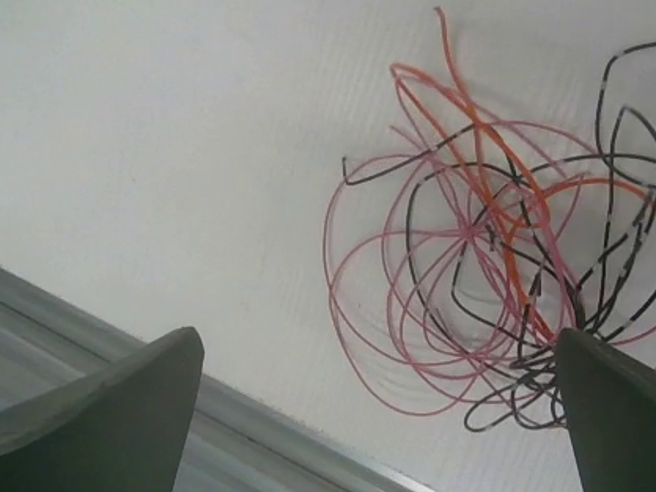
Question: what depth is the spot at x=622, y=447 at
I need it in centimetres.
Answer: 10.5

Question: Tell me how far into the scene the spot at x=549, y=225 sits, measured from the camera. I need it in centimetres.
Answer: 24.6

Question: Estimate depth: the spot at x=236, y=153. I need it in centimetres.
Answer: 31.2

Question: Could you work out the distance between the spot at x=236, y=153 and the spot at x=622, y=447 in centimetres?
Answer: 24.3

Question: depth from camera for the spot at x=538, y=448
I need it in centimetres.
Answer: 26.7

Question: Which of these two is further from the camera: the spot at x=41, y=291, the spot at x=493, y=24?
Answer: spot at x=41, y=291

